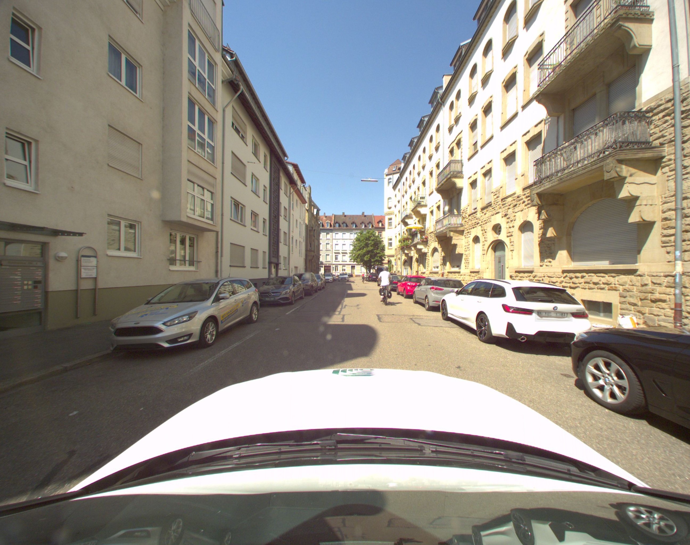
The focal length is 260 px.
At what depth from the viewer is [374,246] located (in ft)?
182

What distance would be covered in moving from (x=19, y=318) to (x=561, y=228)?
16432mm

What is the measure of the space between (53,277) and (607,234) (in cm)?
1563

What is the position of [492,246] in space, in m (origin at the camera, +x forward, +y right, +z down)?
(14.08, 7.79, -1.34)

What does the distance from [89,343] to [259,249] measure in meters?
15.5

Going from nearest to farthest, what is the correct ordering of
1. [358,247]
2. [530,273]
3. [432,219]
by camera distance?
[530,273]
[432,219]
[358,247]

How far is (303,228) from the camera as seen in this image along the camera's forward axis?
40.5 meters

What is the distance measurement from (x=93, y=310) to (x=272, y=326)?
209 inches

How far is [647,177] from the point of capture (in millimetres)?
6562

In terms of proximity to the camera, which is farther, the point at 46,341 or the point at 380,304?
the point at 380,304

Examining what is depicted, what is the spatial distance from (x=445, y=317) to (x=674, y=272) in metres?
5.32

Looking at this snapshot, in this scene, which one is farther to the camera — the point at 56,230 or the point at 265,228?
the point at 265,228

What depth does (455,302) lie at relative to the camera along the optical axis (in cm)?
773

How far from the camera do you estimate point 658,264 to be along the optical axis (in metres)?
6.42

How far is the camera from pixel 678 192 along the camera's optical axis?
6.03 m

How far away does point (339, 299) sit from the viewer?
14525 mm

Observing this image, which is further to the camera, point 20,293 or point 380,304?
point 380,304

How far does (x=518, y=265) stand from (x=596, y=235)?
3.60m

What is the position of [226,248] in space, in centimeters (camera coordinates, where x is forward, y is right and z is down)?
(1514, -724, -132)

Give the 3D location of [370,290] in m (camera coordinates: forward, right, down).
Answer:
(22.17, 1.77, 1.68)

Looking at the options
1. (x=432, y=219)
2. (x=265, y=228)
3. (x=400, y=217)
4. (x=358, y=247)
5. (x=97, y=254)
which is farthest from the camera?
(x=358, y=247)

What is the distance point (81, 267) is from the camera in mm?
7176

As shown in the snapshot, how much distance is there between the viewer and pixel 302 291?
1536 centimetres
